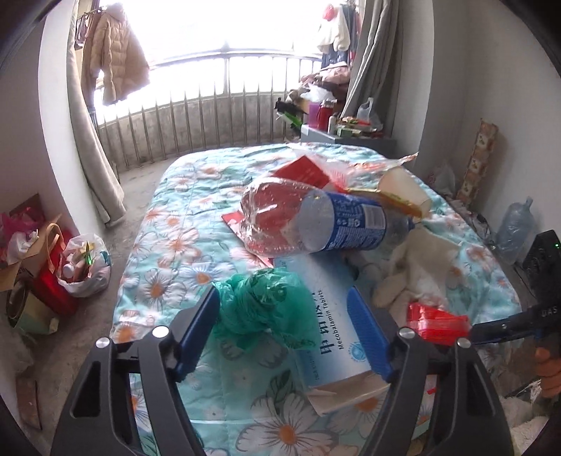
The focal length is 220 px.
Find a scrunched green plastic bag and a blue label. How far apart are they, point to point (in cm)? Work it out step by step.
Scrunched green plastic bag: at (271, 301), depth ≈ 12.0 cm
Blue label: at (359, 225), depth ≈ 19.6 cm
Difference in the image plane ≈ 9.3 cm
Depth difference = 19.6 - 12.0 = 7.6 cm
Straight-line distance = sqrt(difference in the image plane^2 + depth difference^2) = sqrt(9.3^2 + 7.6^2) = 12.0 cm
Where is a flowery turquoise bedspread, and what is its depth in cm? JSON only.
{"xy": [244, 402], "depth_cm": 13.2}
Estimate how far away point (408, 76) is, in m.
0.986
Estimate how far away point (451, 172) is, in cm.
121.8
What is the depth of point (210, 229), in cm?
28.6
